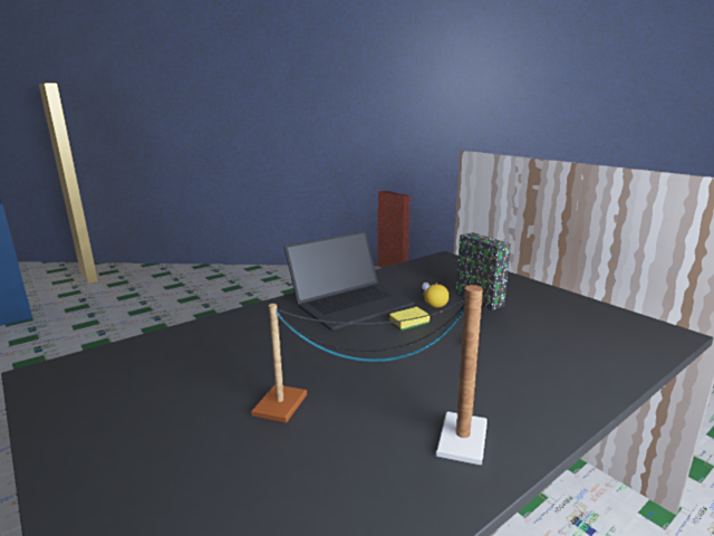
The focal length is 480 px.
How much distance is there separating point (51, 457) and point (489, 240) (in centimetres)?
124.3

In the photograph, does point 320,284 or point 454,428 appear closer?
point 454,428

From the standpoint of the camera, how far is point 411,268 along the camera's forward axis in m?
1.91

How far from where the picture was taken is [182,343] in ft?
4.44

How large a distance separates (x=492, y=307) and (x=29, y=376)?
1.28 meters

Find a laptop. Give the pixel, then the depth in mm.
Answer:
(339, 280), 1653 mm

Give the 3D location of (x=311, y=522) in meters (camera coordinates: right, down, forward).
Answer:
(-0.071, 0.411, 0.775)

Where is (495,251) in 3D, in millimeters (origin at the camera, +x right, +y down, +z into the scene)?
(432, -49, 1457)

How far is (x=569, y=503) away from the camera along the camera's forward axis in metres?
1.66

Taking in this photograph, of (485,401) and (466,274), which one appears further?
(466,274)

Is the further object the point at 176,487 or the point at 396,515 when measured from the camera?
the point at 176,487

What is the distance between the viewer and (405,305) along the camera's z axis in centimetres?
154.3

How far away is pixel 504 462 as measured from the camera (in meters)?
0.89

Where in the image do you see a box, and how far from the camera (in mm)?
(483, 268), 1515 mm

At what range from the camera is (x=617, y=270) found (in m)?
1.59

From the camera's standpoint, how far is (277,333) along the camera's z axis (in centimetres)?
100.6

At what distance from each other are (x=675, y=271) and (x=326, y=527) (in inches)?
51.33

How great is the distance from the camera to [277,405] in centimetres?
104.5

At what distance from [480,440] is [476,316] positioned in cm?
26.5

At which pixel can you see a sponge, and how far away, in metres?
(407, 315), 1.431 metres
